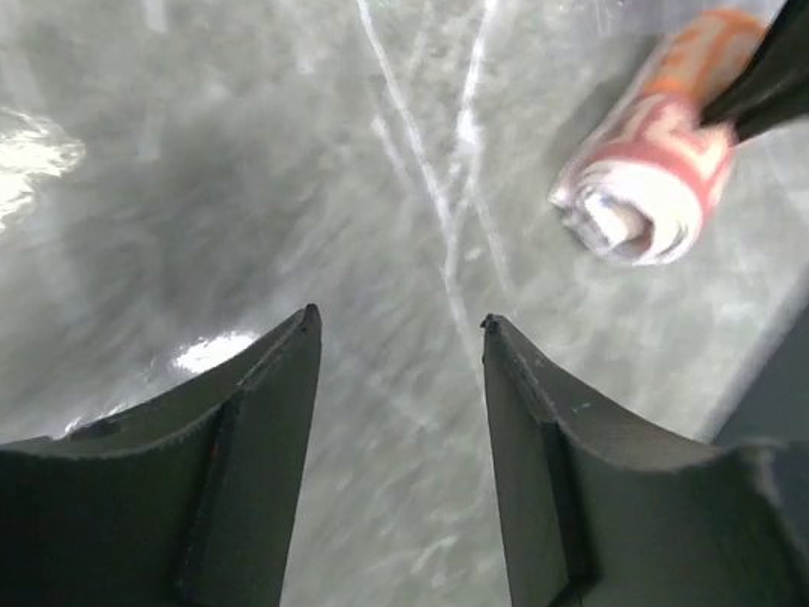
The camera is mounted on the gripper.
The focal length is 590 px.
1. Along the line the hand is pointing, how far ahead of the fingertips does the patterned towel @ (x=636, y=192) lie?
Roughly 10.4 centimeters.
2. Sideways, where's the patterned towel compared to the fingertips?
9.6 centimeters right.
